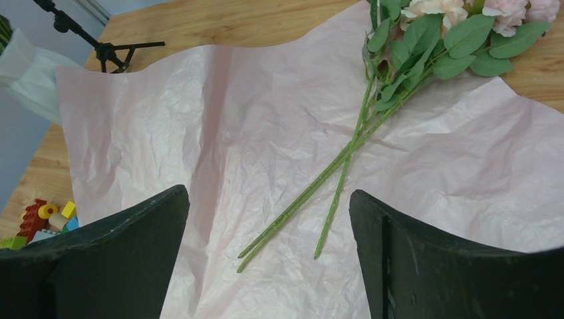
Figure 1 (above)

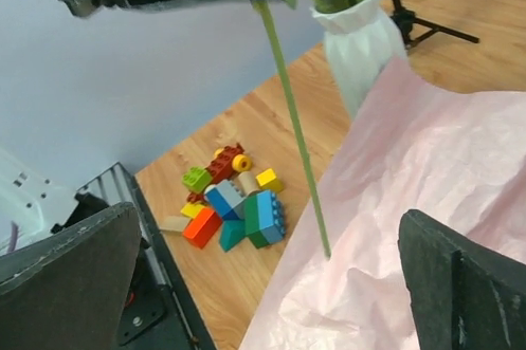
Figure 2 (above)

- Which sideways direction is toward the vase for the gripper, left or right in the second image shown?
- Right
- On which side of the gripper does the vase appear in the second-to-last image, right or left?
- Left
